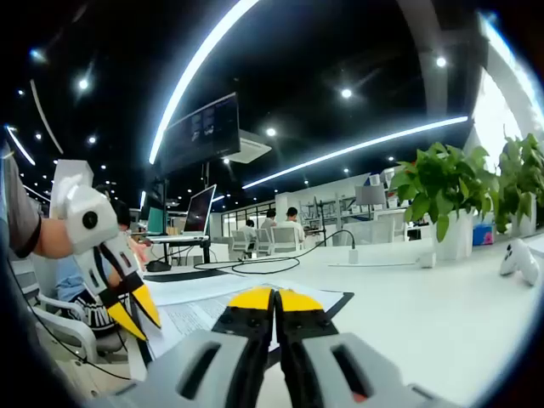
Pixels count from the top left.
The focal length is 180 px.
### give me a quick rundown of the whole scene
A gripper with yellow fingertips is over a white table with printed paper on it, in an open-plan office with a dark ceiling and bright strip lights. A person on the left holds another yellow-tipped gripper, and there are leafy green plants and a white game controller on the right. More people, chairs and screens are in the background.

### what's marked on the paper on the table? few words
rows of printed text or lines

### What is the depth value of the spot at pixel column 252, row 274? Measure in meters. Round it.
0.51

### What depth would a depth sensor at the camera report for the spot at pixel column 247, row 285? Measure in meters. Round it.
0.39

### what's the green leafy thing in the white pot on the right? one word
plant

